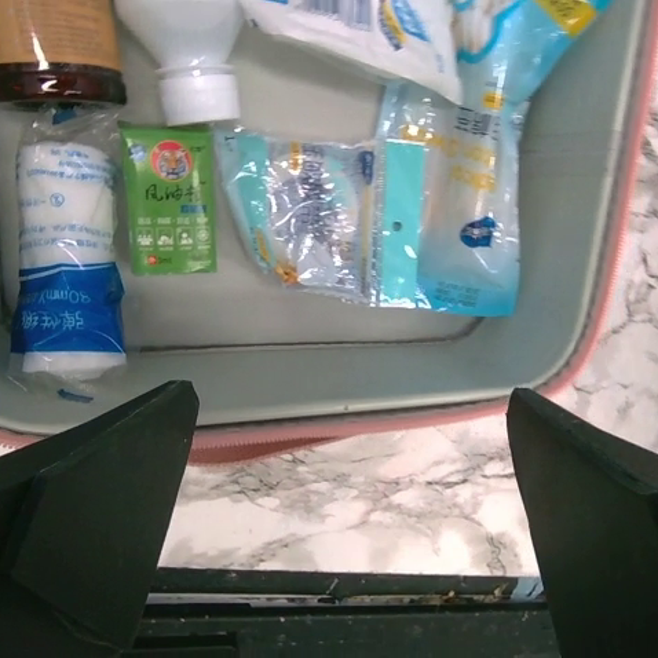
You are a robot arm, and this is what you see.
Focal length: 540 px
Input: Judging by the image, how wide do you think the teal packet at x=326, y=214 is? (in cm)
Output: 9.0 centimetres
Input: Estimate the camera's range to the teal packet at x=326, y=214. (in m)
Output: 0.241 metres
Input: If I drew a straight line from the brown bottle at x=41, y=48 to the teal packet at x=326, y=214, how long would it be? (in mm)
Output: 118 millimetres
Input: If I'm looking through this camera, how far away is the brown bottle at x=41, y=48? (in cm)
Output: 16.6 centimetres
